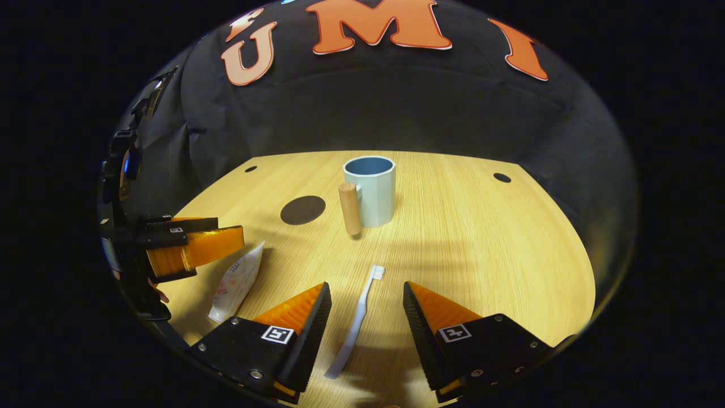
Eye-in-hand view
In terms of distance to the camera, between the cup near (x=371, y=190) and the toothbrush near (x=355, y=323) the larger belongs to the cup.
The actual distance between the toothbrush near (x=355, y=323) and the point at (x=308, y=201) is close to 27 centimeters.
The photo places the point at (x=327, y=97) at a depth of 44 centimeters.
